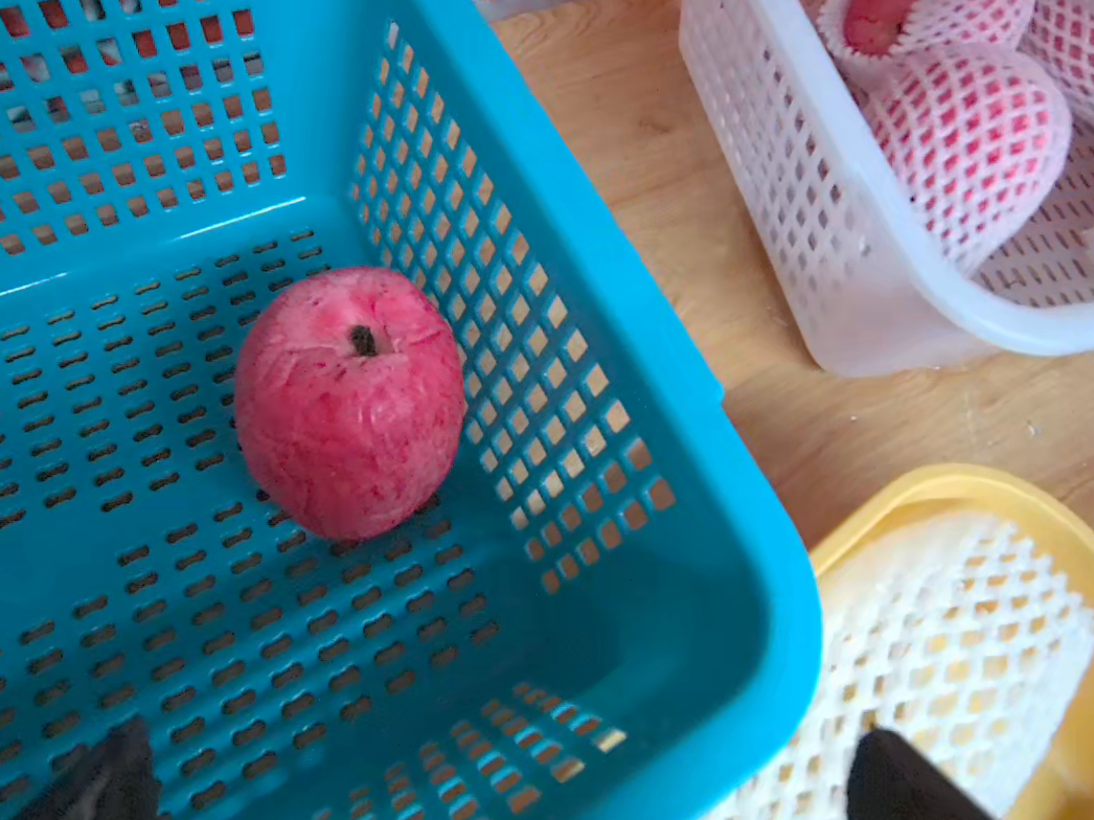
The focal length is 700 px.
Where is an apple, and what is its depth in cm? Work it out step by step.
Position in the image: (347, 385)
Edge pixels: (263, 488), (439, 313)
Span in pixels = √((439 - 263)² + (488 - 313)²) = 248 px
Actual span ≈ 6.8 cm
Distance from the camera = focal length × actual span / span in pixels = 700 × 6.8 / 248 = 19.2 cm
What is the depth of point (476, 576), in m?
0.239
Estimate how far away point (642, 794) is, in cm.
13.0
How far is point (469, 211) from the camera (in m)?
0.218
